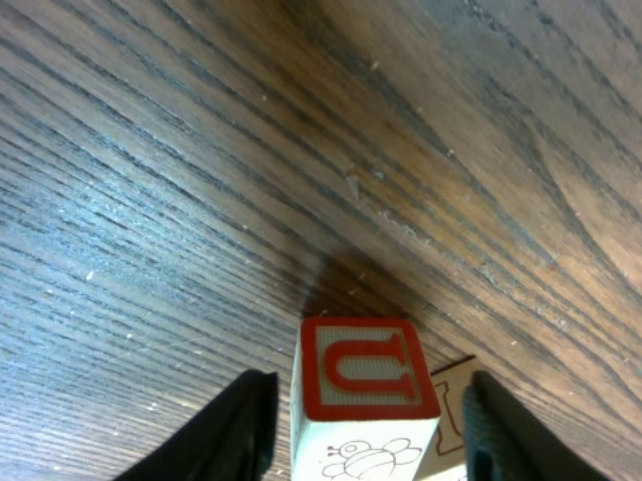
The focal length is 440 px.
> How far is the spot at pixel (x=348, y=174) to the spot at pixel (x=35, y=202)? In inches, please.
roughly 2.4 inches
> closer one? the spot at pixel (x=50, y=63) / the spot at pixel (x=335, y=233)
Closer: the spot at pixel (x=50, y=63)
> Report the point-to-point distance between the spot at pixel (x=519, y=257) and the spot at pixel (x=348, y=26). In inches, please.
The distance is about 2.7 inches.
